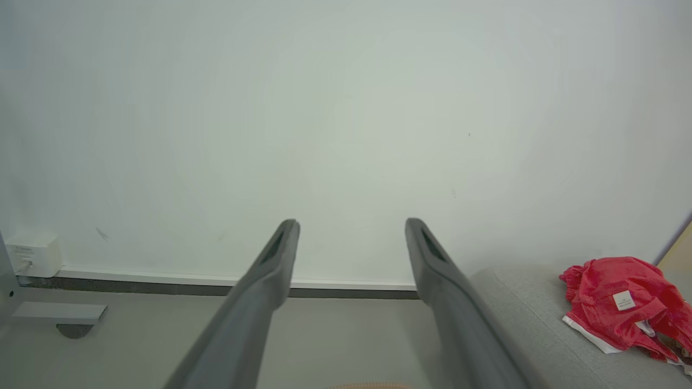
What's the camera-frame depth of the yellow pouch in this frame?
I can't see the yellow pouch here.
